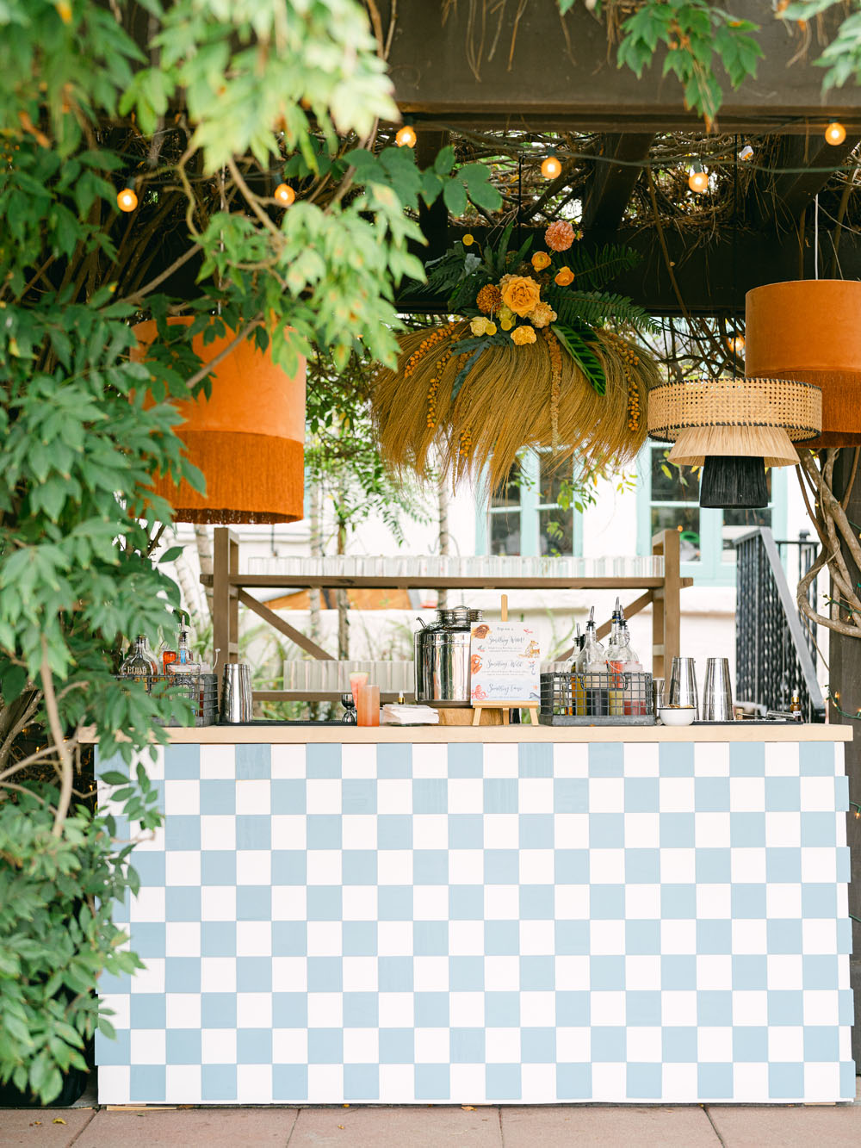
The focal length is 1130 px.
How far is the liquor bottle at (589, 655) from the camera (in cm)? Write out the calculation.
Edge pixels: (593, 606), (596, 715)
Real span ≈ 31.0 cm
Apparent span = √((596 − 593)² + (715 − 606)²) = 109 px
Depth = focal length × real span / apparent span = 1130 × 31.0 / 109 = 321.4 cm
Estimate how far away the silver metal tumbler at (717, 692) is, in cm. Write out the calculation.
Edge pixels: (717, 657), (717, 720)
Real span ≈ 18.9 cm
Apparent span = 720 − 657 = 63 px
Depth = focal length × real span / apparent span = 1130 × 18.9 / 63 = 339.0 cm
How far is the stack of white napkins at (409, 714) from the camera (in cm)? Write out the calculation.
Edge pixels: (380, 714), (438, 714)
Real span ≈ 16.4 cm
Apparent span = 438 − 380 = 58 px
Depth = focal length × real span / apparent span = 1130 × 16.4 / 58 = 319.5 cm
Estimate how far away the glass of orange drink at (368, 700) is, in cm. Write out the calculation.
Edge pixels: (368, 674), (368, 726)
Real span ≈ 14.7 cm
Apparent span = 726 − 674 = 52 px
Depth = focal length × real span / apparent span = 1130 × 14.7 / 52 = 319.4 cm
